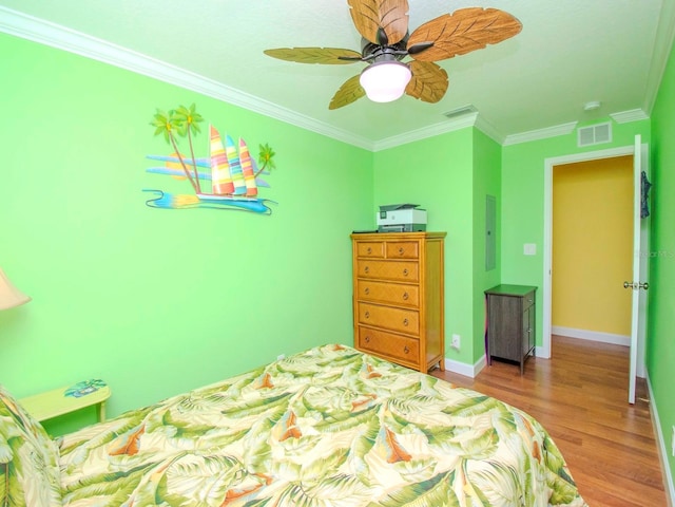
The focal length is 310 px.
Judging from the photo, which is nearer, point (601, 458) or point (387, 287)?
point (601, 458)

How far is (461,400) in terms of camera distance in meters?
1.40

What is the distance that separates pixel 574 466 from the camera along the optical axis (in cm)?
182

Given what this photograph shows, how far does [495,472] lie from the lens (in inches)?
38.3

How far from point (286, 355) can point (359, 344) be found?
0.93 m

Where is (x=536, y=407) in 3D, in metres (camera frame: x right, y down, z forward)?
(1.56, 1.21, 2.44)

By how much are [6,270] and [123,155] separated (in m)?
0.81

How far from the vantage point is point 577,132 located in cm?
308

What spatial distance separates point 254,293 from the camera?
8.12 feet

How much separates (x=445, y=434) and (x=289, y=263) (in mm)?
1866

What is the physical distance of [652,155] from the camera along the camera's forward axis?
2.64 meters

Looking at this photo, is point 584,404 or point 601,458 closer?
point 601,458

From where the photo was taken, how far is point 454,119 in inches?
113

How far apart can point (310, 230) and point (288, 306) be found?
725mm

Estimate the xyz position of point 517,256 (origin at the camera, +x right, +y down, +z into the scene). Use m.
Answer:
(2.04, 0.03, 3.51)

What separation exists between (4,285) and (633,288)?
12.4 ft

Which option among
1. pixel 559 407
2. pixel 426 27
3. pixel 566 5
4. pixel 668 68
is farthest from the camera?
pixel 559 407

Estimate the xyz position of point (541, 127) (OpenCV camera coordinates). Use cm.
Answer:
(207, -128, 315)

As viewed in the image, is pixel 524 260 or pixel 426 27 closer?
pixel 426 27

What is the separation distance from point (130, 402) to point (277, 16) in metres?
2.32

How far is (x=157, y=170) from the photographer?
1957mm

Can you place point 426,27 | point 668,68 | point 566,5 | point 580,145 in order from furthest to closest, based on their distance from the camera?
point 580,145 > point 668,68 > point 566,5 > point 426,27

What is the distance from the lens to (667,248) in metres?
1.90
